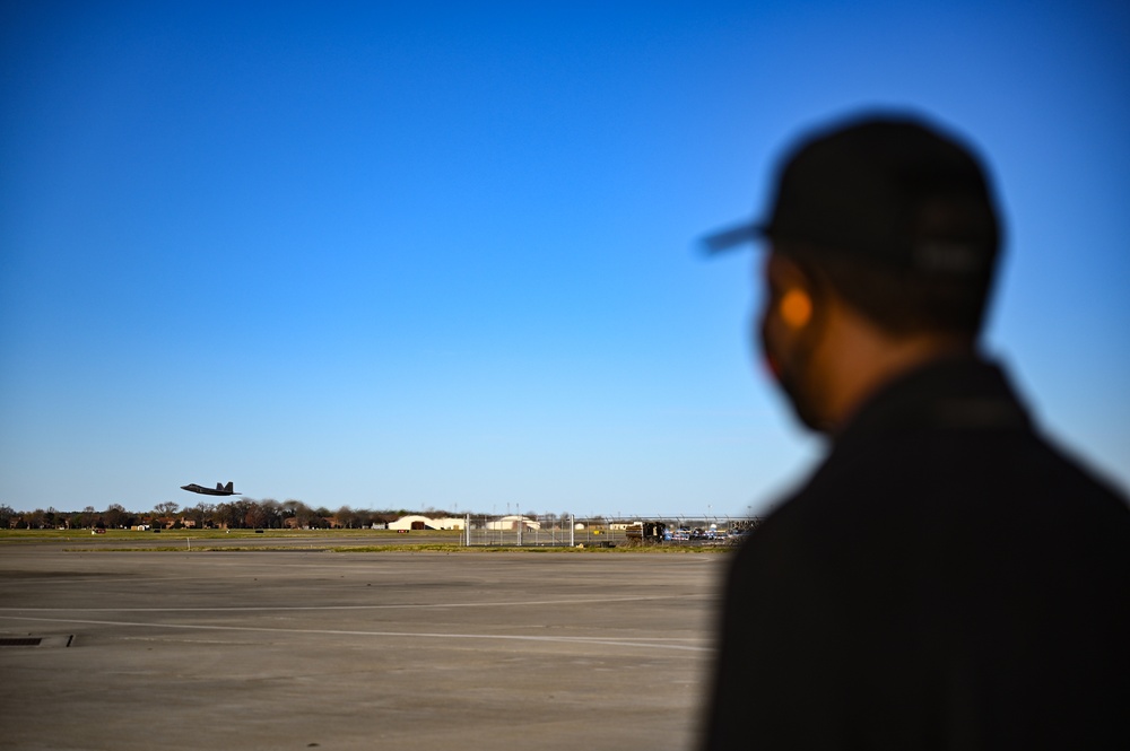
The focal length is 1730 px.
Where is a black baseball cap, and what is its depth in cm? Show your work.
Pixel: (881, 198)
Edge pixels: (703, 238), (994, 204)
Apparent span = sqrt((994 - 703)**2 + (238 - 204)**2) = 293 px
Physical span ~ 24.0 cm
Depth = focal length * physical span / apparent span = 1730 * 24.0 / 293 = 141.7 cm
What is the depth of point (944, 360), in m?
1.42
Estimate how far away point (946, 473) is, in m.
1.41
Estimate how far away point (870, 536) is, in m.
1.41
